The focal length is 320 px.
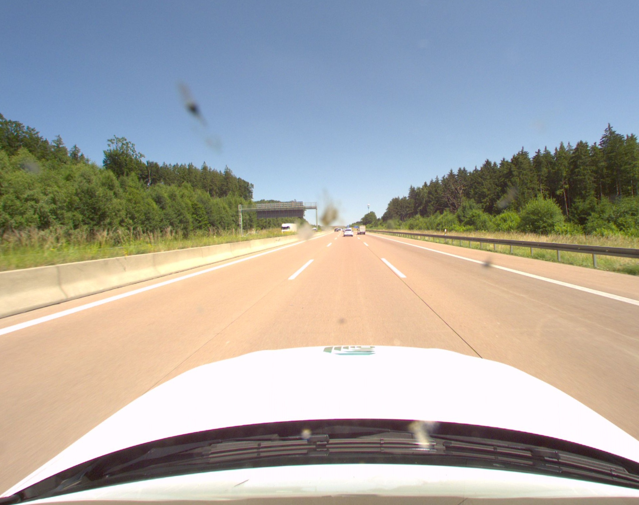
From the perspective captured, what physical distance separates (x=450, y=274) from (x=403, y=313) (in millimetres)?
4911

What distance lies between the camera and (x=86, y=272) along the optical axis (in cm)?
855

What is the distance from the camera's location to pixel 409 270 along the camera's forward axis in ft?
36.6

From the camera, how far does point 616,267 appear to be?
1018 cm

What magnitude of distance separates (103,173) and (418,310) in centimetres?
6478

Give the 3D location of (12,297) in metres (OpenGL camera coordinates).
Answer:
(-5.90, -0.82, -6.79)

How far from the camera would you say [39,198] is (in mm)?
39209

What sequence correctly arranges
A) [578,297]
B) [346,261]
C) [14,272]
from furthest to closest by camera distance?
[346,261], [14,272], [578,297]

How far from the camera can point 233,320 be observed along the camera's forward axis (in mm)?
5649

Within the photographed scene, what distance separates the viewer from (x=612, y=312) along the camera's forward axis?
5.17 m

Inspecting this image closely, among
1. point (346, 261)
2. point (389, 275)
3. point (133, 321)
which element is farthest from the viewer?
point (346, 261)

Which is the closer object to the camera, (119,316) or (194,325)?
(194,325)

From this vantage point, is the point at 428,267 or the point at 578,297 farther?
the point at 428,267

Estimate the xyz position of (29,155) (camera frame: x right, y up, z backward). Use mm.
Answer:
(-38873, 13058, -45348)

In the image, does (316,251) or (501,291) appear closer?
(501,291)

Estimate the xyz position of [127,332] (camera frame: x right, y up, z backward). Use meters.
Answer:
(-2.89, -1.18, -5.24)

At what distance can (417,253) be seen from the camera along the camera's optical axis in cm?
1763

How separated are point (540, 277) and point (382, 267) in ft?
16.9

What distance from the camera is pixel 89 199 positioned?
48.6 m

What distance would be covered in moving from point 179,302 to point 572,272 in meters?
11.2

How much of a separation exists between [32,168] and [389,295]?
56929 millimetres

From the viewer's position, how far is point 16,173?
3869 cm

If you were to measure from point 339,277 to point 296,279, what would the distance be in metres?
1.34
